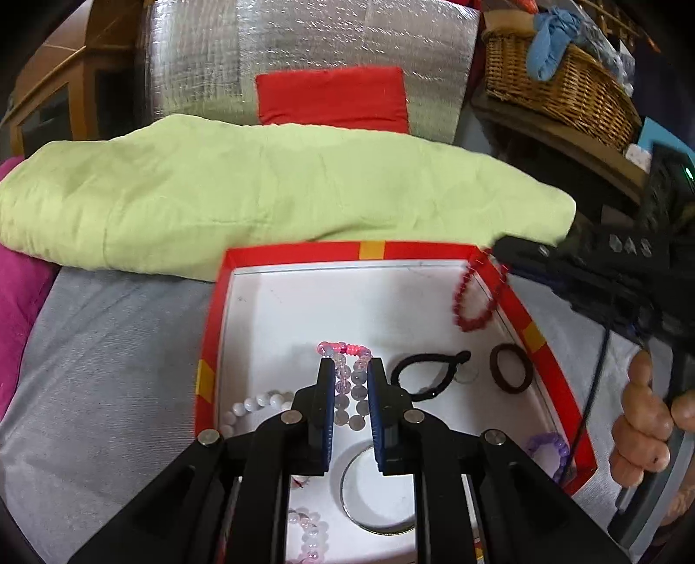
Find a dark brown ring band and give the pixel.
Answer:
[512,368]

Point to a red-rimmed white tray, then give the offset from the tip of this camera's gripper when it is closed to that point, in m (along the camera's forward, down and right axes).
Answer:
[441,250], offset (0.143, -0.085, 0.103)

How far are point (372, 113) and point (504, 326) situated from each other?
62.2 cm

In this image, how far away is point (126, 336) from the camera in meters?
0.183

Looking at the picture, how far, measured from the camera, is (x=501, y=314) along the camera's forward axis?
0.238 metres

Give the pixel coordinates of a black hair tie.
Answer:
(428, 372)

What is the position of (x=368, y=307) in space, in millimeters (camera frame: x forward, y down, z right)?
(231, 9, 18)

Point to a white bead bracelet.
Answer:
(256, 403)

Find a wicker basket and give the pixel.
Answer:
[560, 82]

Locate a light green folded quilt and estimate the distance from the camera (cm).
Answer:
(260,195), 21.5 cm

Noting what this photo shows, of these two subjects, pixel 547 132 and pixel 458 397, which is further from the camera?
pixel 547 132

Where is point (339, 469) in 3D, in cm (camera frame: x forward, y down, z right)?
(13.9, 10.5, -0.5)

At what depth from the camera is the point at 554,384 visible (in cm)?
16.7

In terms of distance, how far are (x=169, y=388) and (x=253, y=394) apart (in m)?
0.072

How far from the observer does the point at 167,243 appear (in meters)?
0.190

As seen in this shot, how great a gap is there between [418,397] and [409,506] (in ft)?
0.251

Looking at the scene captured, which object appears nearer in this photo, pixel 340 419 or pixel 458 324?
pixel 340 419

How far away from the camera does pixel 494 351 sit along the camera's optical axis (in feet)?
0.664

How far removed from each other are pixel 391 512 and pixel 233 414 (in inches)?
4.73

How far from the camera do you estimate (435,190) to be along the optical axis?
30.2 centimetres

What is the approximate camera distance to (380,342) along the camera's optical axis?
208 mm

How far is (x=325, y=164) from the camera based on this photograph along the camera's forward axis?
24.9cm

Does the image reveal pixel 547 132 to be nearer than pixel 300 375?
No
